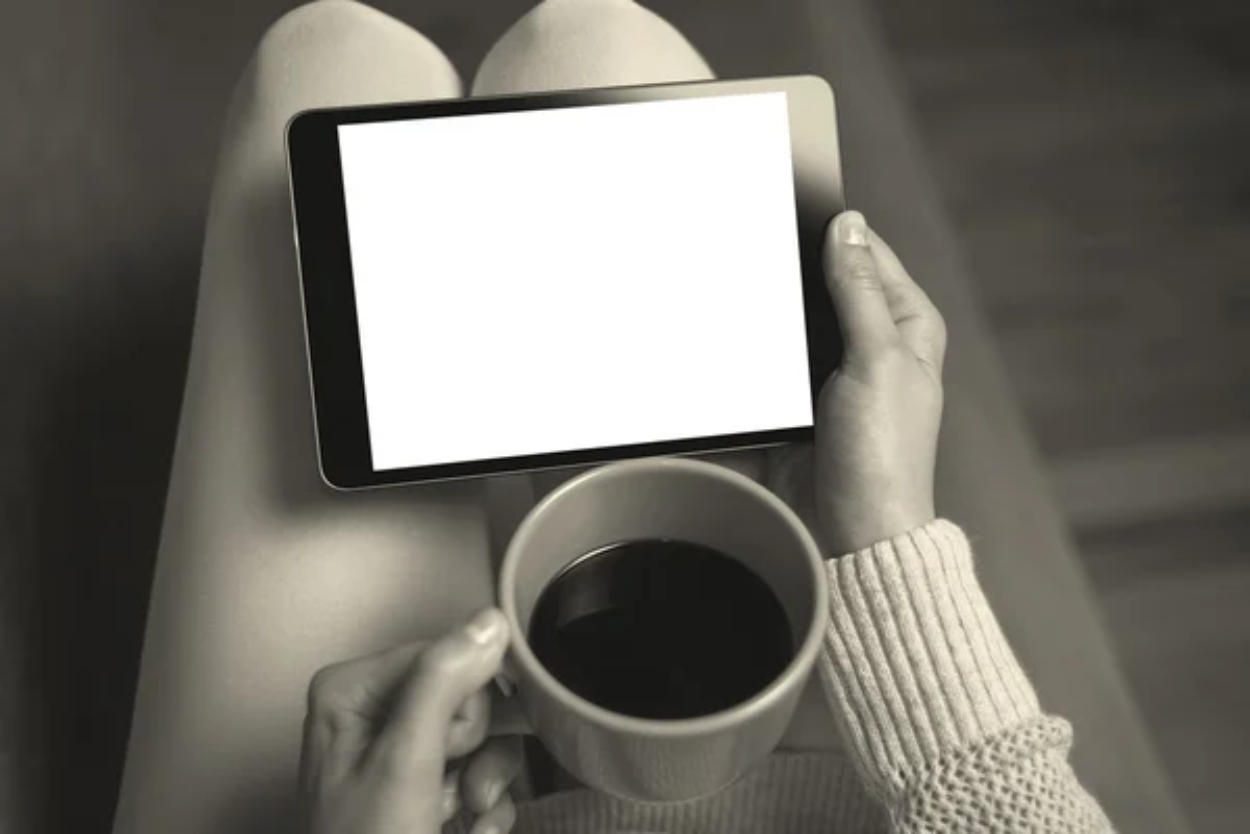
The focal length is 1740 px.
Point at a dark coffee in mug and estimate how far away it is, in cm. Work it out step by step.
Pixel: (661, 630)
Endpoints: (530, 620), (794, 639)
Apparent size = √((794 - 530)² + (639 - 620)²) = 265 px
Physical size ≈ 8.6 cm
Depth = focal length · physical size / apparent size = 1740 · 8.6 / 265 = 56.5 cm
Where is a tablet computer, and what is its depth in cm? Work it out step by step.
Pixel: (565, 276)
Endpoints: (307, 313), (823, 234)
Apparent size = √((823 - 307)² + (313 - 234)²) = 522 px
Physical size ≈ 19.2 cm
Depth = focal length · physical size / apparent size = 1740 · 19.2 / 522 = 64.0 cm
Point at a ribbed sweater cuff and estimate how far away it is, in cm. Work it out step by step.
Pixel: (917, 655)
Endpoints: (905, 534), (928, 762)
Apparent size = √((928 - 905)² + (762 - 534)²) = 229 px
Physical size ≈ 8.0 cm
Depth = focal length · physical size / apparent size = 1740 · 8.0 / 229 = 60.8 cm
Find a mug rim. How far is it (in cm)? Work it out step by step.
Pixel: (669, 724)
Endpoints: (498, 591), (823, 624)
Apparent size = √((823 - 498)² + (624 - 591)²) = 327 px
Physical size ≈ 9.5 cm
Depth = focal length · physical size / apparent size = 1740 · 9.5 / 327 = 50.6 cm
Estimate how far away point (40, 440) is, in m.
0.796
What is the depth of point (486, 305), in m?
0.641
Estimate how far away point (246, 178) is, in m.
0.697
